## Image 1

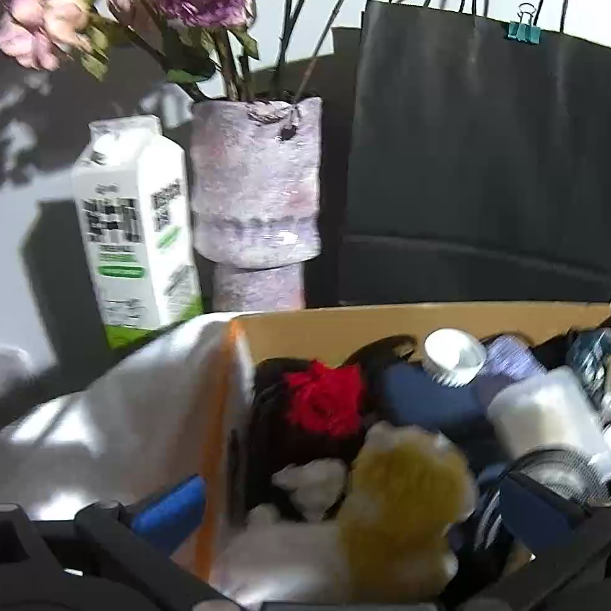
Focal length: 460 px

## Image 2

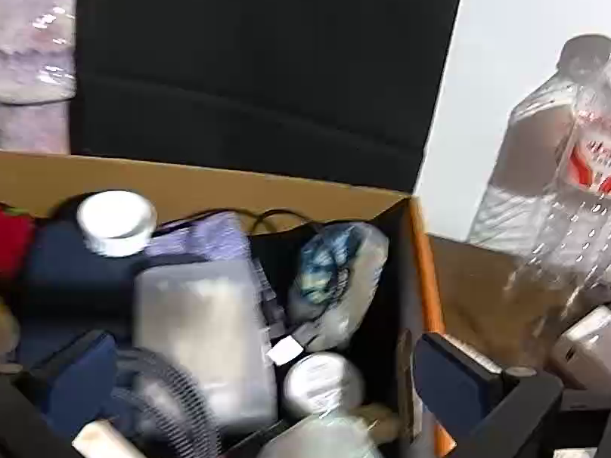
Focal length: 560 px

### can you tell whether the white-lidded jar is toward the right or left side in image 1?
right

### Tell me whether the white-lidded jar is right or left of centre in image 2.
left

